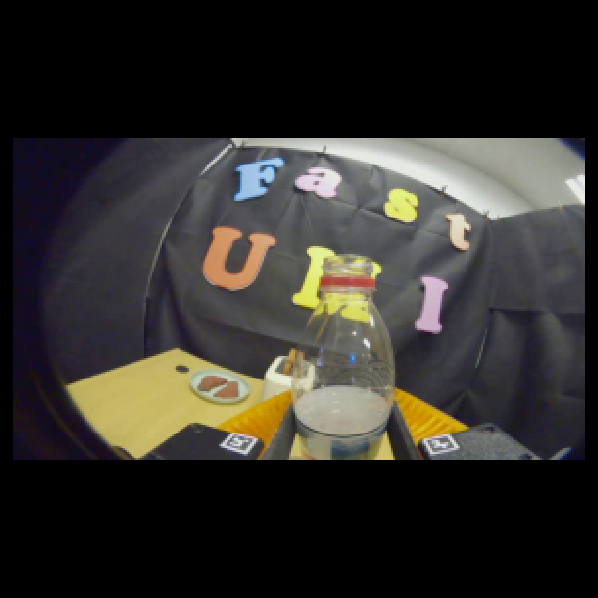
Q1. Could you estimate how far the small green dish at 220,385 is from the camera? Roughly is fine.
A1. 24 inches

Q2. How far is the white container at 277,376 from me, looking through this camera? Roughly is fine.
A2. 20 inches

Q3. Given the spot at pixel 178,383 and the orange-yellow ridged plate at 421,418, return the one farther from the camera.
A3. the spot at pixel 178,383

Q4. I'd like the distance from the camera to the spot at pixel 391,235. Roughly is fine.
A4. 34 inches

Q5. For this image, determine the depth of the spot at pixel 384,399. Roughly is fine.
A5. 4 inches

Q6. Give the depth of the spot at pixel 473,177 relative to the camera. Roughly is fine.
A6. 35 inches

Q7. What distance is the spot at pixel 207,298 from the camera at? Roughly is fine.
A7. 34 inches

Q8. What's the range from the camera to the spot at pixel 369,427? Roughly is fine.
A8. 3 inches

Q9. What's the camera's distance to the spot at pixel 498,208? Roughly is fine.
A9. 34 inches

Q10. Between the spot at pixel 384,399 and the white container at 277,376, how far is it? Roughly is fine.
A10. 18 inches

